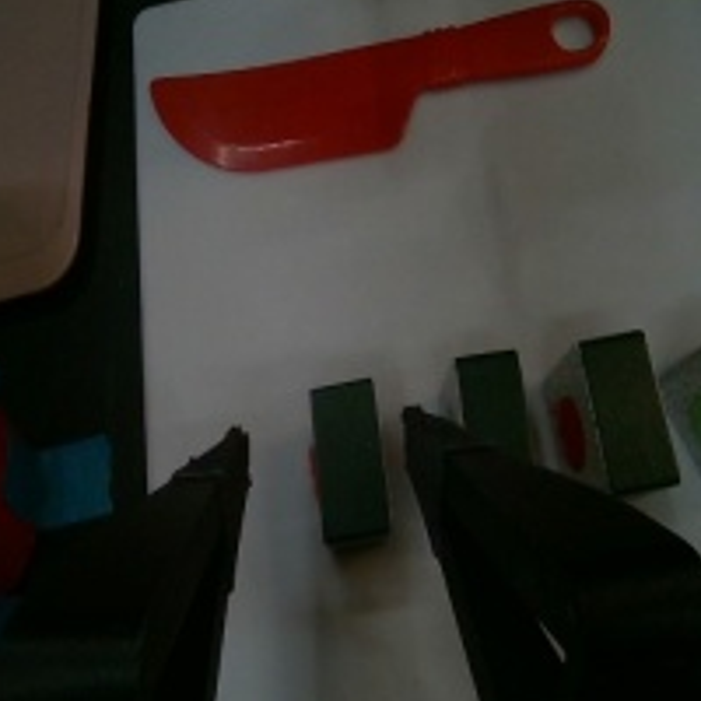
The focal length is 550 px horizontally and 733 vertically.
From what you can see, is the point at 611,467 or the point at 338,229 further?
the point at 338,229

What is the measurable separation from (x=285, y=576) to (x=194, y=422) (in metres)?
0.056

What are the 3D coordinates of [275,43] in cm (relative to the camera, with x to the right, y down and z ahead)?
(-3.4, -10.3, 24.4)

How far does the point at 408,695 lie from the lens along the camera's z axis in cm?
18.7

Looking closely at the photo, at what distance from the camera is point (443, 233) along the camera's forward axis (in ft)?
0.731

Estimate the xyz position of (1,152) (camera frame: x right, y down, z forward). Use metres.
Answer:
(-0.156, -0.066, 0.235)

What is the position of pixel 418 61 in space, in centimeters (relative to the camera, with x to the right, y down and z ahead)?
(2.9, -9.3, 23.9)

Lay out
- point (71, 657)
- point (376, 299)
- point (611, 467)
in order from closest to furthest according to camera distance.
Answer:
point (71, 657) < point (611, 467) < point (376, 299)

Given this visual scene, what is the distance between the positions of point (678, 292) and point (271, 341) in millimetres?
156

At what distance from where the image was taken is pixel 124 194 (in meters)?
0.231

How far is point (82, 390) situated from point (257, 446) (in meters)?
0.074

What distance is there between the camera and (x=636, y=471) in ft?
0.543

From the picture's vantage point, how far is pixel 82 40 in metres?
0.244

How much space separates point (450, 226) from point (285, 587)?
122mm

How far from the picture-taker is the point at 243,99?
237 mm

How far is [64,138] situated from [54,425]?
96mm

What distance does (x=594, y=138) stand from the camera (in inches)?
9.06

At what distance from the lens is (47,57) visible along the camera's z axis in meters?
0.245

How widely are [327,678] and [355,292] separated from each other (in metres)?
0.107

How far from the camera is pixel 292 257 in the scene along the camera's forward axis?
0.222 m

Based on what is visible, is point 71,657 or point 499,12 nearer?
point 71,657

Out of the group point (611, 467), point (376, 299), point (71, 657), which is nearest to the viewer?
point (71, 657)

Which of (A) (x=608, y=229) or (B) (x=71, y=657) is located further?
(A) (x=608, y=229)
